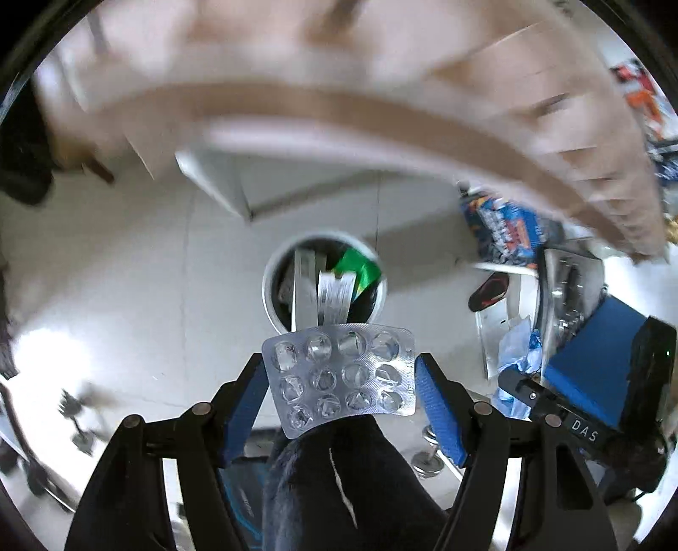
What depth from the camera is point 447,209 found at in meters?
0.868

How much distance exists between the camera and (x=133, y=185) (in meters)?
0.636

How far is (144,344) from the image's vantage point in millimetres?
681

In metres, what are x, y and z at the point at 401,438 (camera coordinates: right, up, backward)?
(0.243, -0.595, -0.892)

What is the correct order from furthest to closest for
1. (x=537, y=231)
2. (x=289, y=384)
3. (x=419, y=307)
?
(x=419, y=307) → (x=537, y=231) → (x=289, y=384)

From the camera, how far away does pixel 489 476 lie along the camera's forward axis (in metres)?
0.044

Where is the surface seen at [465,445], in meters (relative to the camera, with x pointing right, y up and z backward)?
(0.037, -0.046, -0.060)

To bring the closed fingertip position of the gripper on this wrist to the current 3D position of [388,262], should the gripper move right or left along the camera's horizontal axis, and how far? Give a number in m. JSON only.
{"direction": "right", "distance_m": 0.155}

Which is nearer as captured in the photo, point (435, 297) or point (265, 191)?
point (265, 191)

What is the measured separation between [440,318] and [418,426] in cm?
45.0

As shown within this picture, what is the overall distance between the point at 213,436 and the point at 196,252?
2.554ft

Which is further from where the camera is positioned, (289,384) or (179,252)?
(179,252)

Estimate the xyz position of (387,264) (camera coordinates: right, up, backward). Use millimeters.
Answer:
(152, 82, -829)

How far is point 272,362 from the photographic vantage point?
0.373 ft

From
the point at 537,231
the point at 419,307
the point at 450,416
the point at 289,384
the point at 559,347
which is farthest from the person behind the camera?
the point at 419,307

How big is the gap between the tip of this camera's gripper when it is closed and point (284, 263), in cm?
43.8

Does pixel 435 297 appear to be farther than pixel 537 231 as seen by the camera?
Yes

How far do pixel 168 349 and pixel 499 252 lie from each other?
3.849 feet

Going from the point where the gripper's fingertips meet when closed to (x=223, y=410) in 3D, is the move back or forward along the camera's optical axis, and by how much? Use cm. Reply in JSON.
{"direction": "back", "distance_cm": 5.9}

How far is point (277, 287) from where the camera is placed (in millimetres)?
559

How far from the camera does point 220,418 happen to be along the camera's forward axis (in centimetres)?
6.8

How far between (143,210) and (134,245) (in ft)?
0.403

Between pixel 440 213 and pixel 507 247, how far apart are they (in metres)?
0.274

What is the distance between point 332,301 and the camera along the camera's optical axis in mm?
534

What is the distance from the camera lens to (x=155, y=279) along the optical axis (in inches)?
26.82

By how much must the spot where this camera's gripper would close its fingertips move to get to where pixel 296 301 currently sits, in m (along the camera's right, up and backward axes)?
(-0.087, 0.011, -0.376)

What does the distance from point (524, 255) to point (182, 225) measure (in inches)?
42.74
